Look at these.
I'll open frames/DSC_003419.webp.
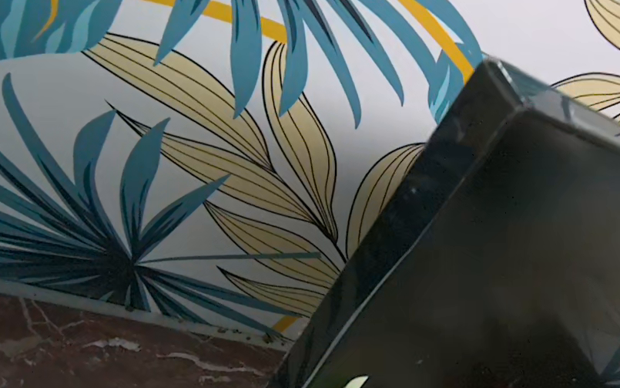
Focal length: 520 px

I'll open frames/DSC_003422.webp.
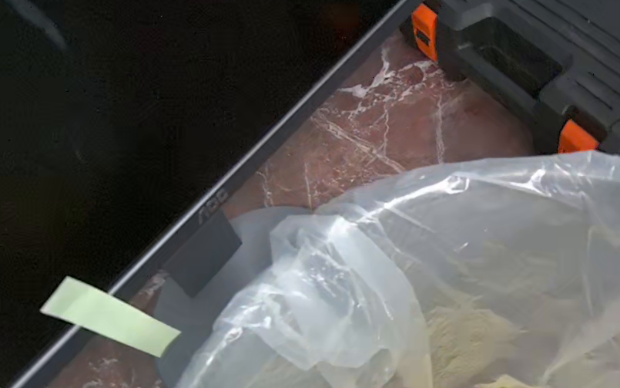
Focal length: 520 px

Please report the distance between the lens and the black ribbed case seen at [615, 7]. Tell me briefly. 48.8 centimeters or so.
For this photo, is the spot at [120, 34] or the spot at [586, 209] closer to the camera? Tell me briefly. Going with the spot at [586, 209].
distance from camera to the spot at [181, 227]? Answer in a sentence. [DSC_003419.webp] The camera is 67.3 centimeters from the spot at [181, 227].
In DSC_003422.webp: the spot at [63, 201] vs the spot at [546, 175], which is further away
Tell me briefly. The spot at [63, 201].
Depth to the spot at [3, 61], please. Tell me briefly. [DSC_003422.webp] Close to 22.5 centimeters.
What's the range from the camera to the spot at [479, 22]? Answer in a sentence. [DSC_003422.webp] It's roughly 53.3 centimeters from the lens.
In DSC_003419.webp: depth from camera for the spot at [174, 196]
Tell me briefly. 65.0 centimeters.
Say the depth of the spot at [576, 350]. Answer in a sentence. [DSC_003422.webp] The depth is 22.4 centimeters.
